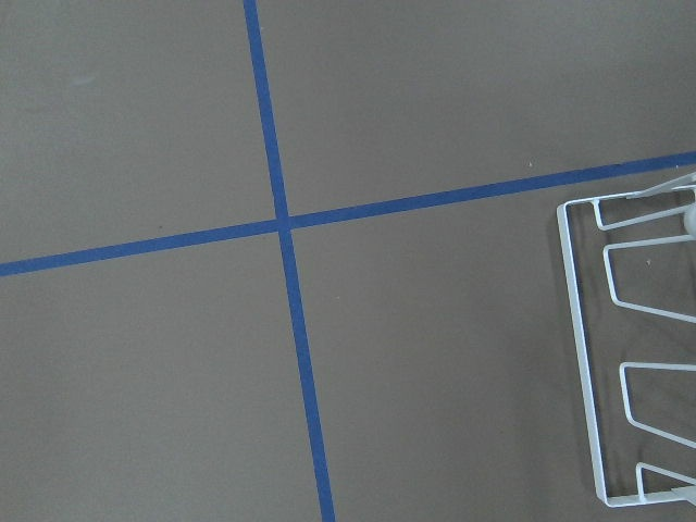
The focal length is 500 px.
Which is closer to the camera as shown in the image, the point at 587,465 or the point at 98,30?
the point at 587,465

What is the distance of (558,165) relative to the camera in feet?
1.31

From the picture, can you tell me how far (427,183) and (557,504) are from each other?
0.874ft

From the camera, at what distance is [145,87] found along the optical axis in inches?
16.17

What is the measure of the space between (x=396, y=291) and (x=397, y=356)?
0.05m

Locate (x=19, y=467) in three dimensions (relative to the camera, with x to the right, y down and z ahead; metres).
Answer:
(-0.262, 0.163, 0.400)

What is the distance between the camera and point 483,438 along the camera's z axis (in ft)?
1.28

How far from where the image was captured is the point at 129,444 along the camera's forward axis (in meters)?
0.40

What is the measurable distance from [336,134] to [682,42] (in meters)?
0.29

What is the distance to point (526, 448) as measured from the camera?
387mm

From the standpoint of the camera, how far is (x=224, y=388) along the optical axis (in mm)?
397

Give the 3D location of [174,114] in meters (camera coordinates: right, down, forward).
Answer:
(-0.140, -0.120, 0.409)

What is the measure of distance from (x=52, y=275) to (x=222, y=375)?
160mm

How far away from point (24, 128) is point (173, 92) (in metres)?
0.13

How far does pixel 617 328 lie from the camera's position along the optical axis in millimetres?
390

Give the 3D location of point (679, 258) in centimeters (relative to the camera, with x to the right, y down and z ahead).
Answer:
(25.8, -0.4, 39.2)

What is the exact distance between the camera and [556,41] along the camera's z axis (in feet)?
1.33

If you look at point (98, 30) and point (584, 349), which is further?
point (98, 30)

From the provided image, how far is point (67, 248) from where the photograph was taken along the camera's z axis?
406 mm

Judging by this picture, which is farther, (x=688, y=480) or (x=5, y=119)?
(x=5, y=119)

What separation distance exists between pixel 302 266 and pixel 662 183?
292mm
